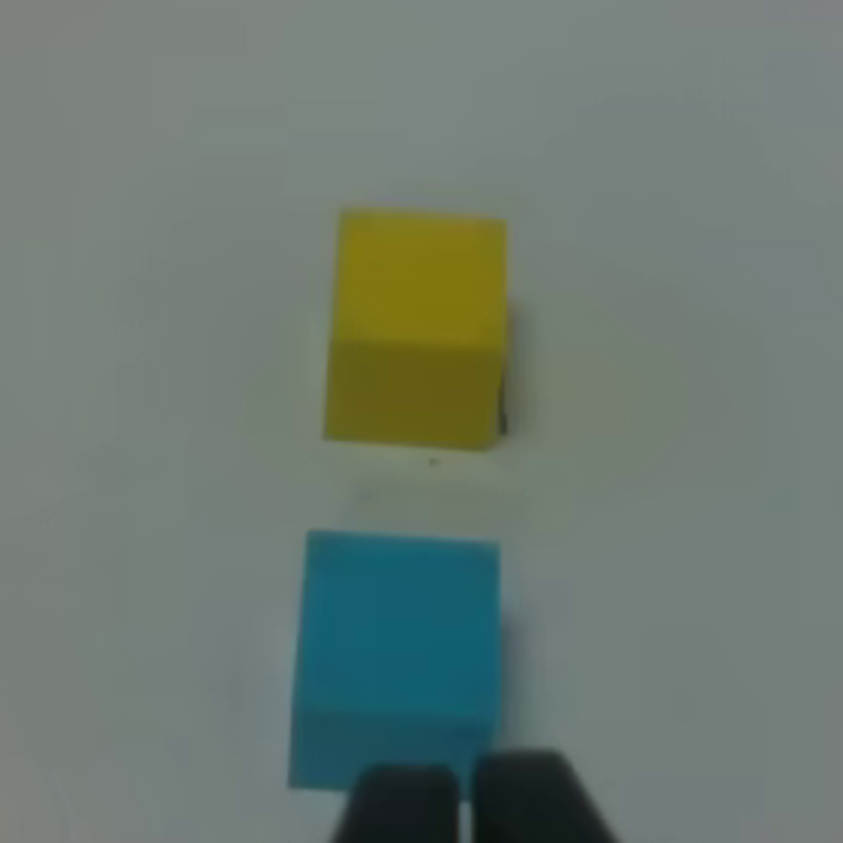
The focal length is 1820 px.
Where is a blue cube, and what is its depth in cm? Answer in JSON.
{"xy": [397, 664], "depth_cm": 35.5}
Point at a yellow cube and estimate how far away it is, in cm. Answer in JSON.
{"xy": [418, 358], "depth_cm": 40.6}
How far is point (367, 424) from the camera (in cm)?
42.7
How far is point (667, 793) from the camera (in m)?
0.384
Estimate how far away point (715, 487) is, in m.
0.434
